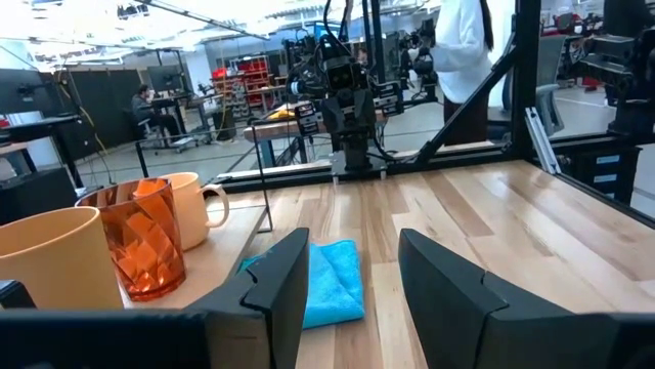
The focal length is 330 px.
**Question:** For the fingertips to meet the teal cloth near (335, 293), what sideways, vertical and forward/back shift is required (m)? Just the number. Use signs: + is right and up and forward.
**Answer:** +0.00, -0.18, +0.20

**Question:** What lateral correction lines the TCP up with the mug near (194, 221) (m)? Just the number. Count right as positive.
**Answer:** -0.19

**Question:** How far ahead of your fingertips is the handle, counting only the way the gripper faces (m)? Just the number.
**Answer:** 0.34

**Question:** Ignoring left-right and up-down, how far ahead of the fingers along the tool axis is the mug near (194, 221) (m)? Just the number.
**Answer:** 0.30

**Question:** lateral delta fingertips to the handle
Answer in m. Just the number. Positive means right.
**Answer:** -0.18

